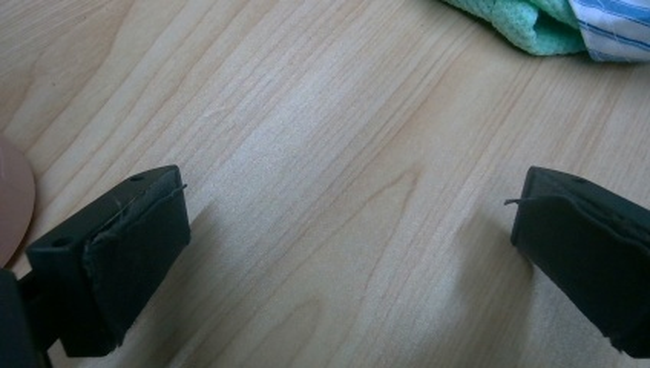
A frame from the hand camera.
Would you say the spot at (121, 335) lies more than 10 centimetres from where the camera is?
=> No.
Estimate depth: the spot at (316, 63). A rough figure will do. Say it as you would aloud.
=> Twelve centimetres.
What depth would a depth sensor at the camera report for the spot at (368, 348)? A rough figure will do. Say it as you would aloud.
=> Eight centimetres.
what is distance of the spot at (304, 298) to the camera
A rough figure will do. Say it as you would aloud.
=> Nine centimetres.
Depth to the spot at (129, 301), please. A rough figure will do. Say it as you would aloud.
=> Six centimetres.
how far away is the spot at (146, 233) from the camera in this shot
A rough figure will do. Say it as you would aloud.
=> Seven centimetres.
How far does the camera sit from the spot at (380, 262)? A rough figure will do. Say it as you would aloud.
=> Nine centimetres.
